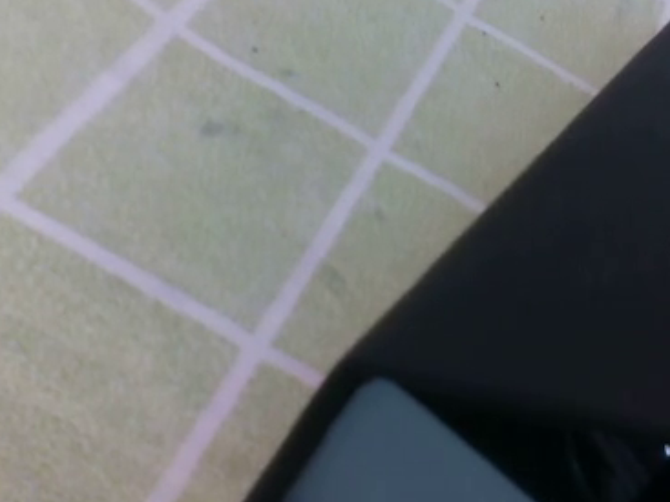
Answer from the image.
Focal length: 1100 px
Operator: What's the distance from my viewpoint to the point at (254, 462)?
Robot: Maybe 14.1 cm.
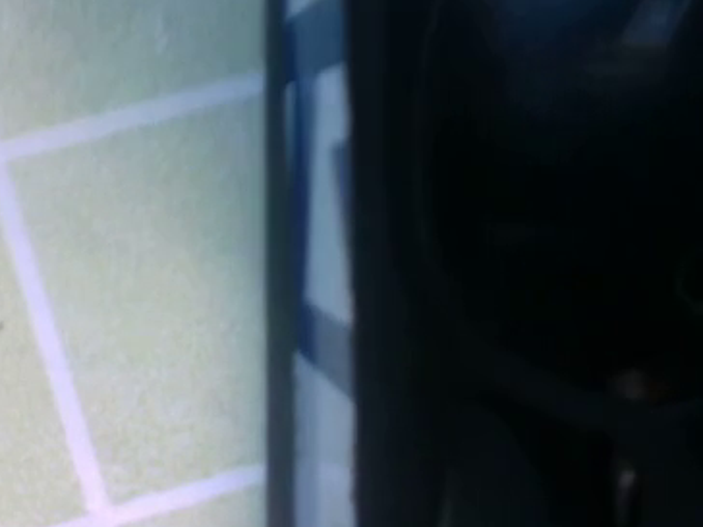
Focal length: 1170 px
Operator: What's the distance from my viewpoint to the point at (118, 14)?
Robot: Maybe 14.3 cm.
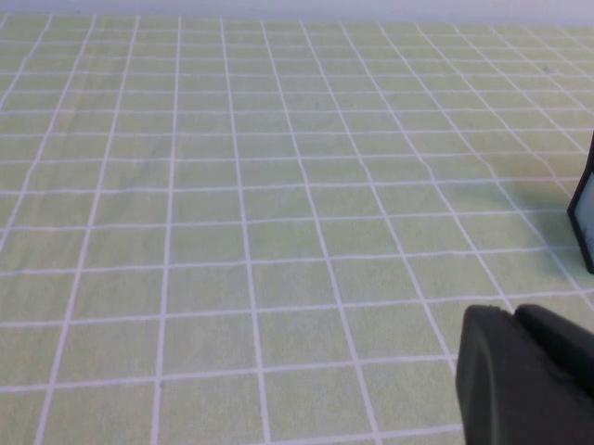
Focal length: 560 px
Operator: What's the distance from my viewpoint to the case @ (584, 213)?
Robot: Maybe 36.7 cm.
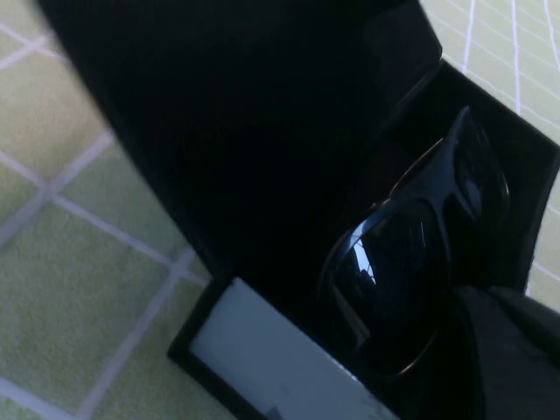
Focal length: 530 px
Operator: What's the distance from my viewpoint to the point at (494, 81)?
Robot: Maybe 32.8 cm.
